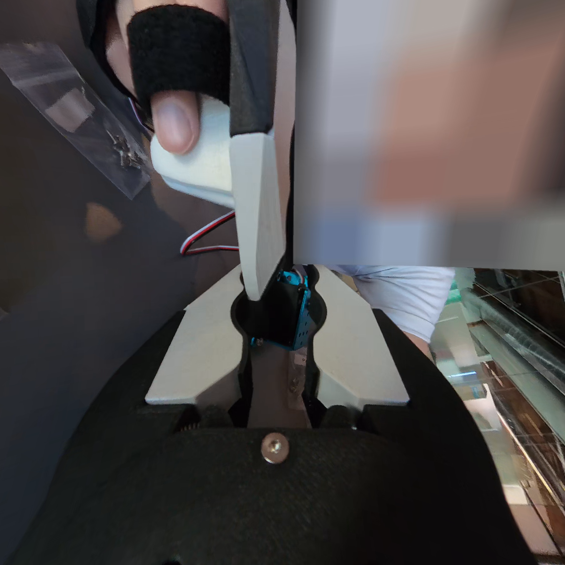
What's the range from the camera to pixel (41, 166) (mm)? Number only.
93
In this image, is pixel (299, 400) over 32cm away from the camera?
no
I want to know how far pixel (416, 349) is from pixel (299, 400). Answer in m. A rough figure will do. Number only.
0.15
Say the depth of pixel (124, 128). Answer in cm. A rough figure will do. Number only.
14
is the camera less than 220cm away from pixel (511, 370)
no
